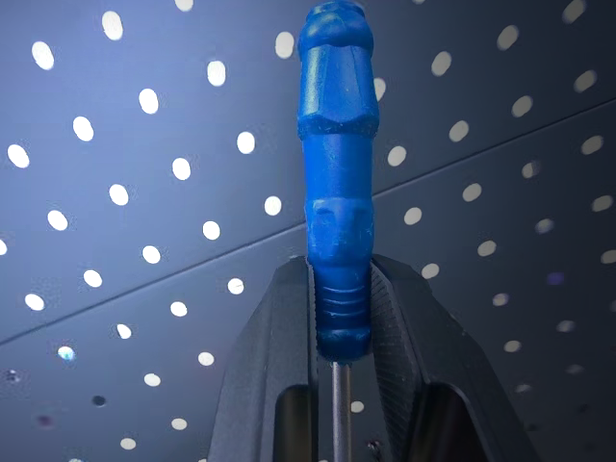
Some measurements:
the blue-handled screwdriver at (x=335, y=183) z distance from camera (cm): 9
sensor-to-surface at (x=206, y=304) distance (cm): 15
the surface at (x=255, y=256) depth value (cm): 15
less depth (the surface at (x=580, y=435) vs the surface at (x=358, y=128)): surface at (x=358, y=128)
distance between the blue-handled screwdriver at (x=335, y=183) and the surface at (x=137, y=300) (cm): 10
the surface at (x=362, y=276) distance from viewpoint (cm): 9
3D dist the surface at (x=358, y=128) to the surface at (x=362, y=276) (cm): 3
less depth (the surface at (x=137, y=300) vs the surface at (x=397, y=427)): surface at (x=397, y=427)
